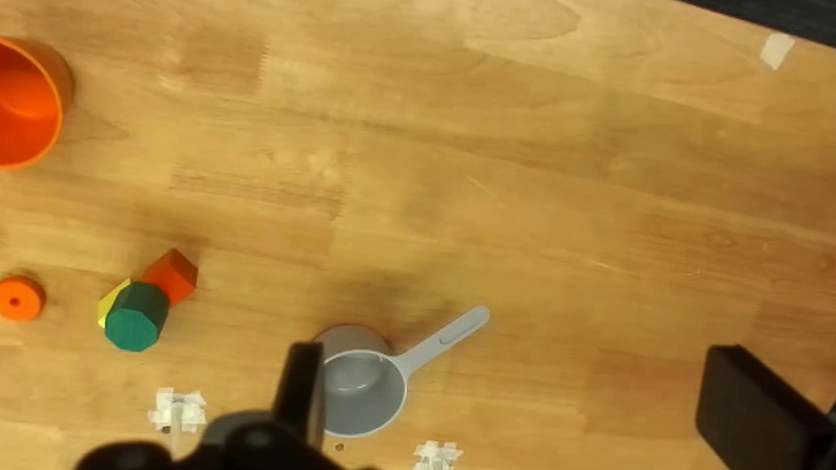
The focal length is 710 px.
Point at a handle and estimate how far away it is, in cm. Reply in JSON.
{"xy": [472, 319], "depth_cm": 57.2}
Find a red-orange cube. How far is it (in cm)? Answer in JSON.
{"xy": [172, 271], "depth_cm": 53.3}
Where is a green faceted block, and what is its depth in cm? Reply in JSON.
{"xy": [142, 304], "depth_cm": 50.9}
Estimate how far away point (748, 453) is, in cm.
14.0
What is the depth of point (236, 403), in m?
0.632
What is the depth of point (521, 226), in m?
0.606
